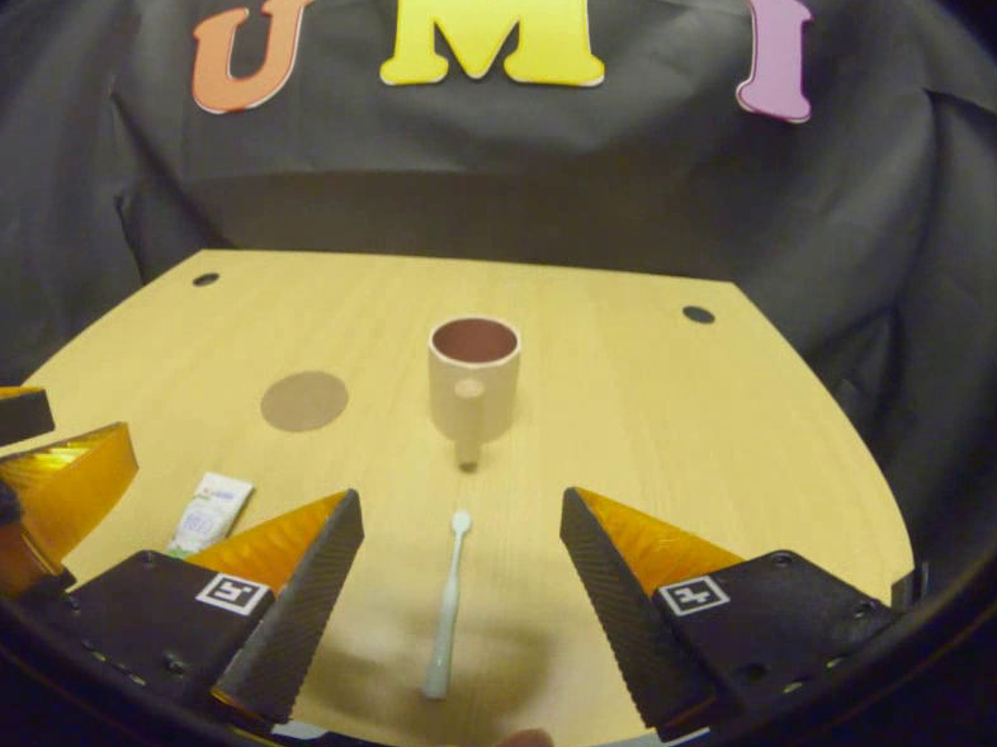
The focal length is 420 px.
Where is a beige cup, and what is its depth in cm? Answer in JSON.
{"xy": [475, 344], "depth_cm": 36.8}
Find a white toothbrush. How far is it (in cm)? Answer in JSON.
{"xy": [447, 627], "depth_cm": 21.1}
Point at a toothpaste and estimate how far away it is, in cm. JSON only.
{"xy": [221, 493], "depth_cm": 28.4}
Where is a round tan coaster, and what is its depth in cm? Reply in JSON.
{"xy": [306, 398], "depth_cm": 41.6}
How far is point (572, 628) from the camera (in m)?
0.208
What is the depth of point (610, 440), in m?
0.360
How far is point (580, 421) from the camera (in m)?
0.383
